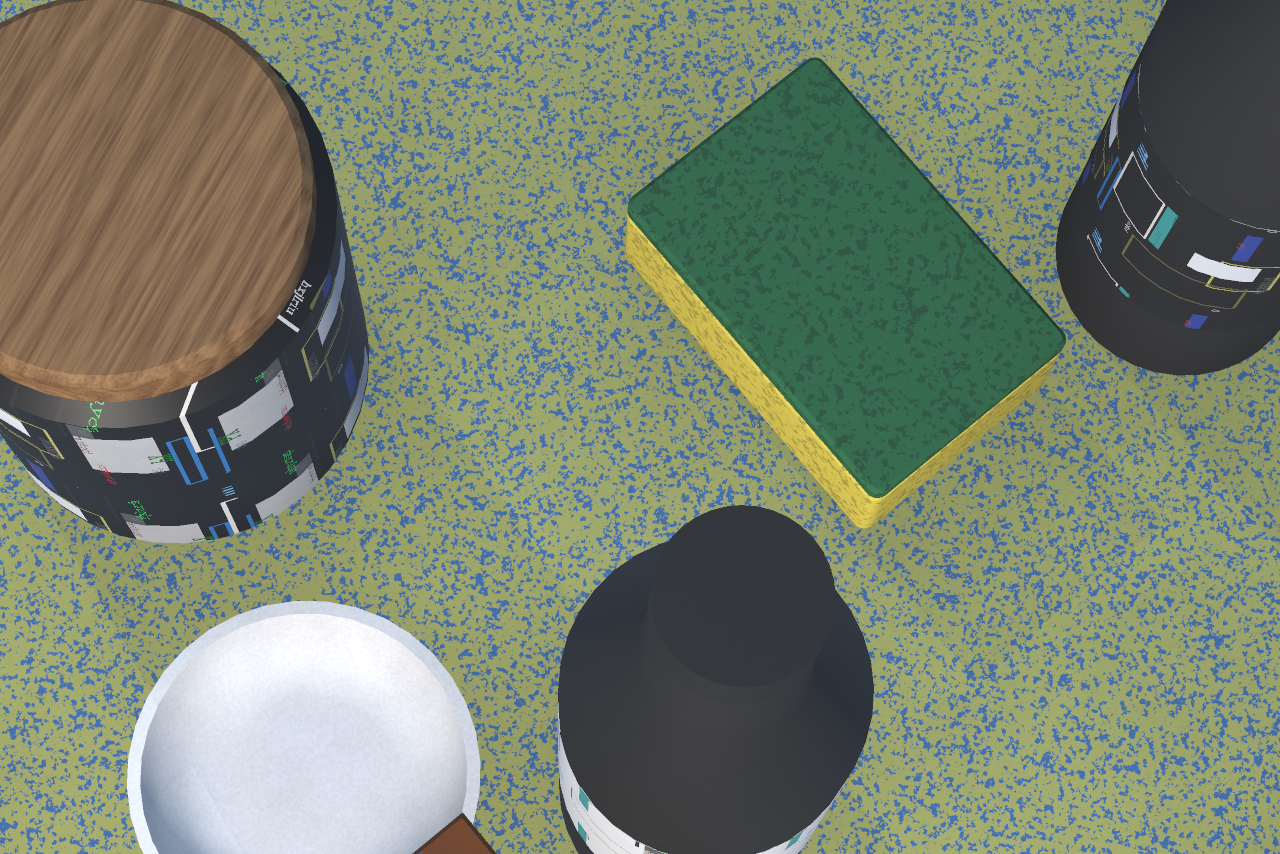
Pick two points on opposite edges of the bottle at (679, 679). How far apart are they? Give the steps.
Physical span: about 5.9 cm
Edges: (559, 679), (872, 679)
Apparent span = 872 - 559 = 313 px
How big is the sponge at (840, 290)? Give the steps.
Physical span: about 9.3 cm
Edges: (709, 137), (971, 442)
Apparent span = sqrt((971 - 709)^2 + (442 - 137)^2) = 402 px
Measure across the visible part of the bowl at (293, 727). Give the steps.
Physical span: about 7.6 cm
Edges: (135, 727), (473, 727)
Apparent span = 473 - 135 = 338 px
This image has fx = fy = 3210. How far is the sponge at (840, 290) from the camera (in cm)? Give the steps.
Depth = focal length * physical span / apparent span = 3210 * 9.3 / 402 = 74.3 cm
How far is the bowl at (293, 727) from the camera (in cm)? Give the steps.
Depth = focal length * physical span / apparent span = 3210 * 7.6 / 338 = 72.2 cm
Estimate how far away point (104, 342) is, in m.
0.623
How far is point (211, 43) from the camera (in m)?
0.638
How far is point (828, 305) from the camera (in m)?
0.730
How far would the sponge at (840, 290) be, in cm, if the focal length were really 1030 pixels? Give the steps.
Depth = focal length * physical span / apparent span = 1030 * 9.3 / 402 = 23.8 cm
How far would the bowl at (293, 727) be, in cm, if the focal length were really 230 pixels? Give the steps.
Depth = focal length * physical span / apparent span = 230 * 7.6 / 338 = 5.2 cm
